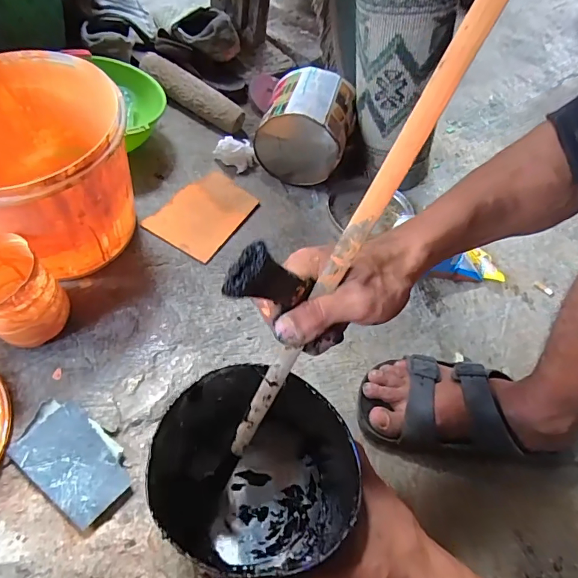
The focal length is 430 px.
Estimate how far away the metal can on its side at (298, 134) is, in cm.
76.5
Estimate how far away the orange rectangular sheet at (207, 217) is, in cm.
68.0
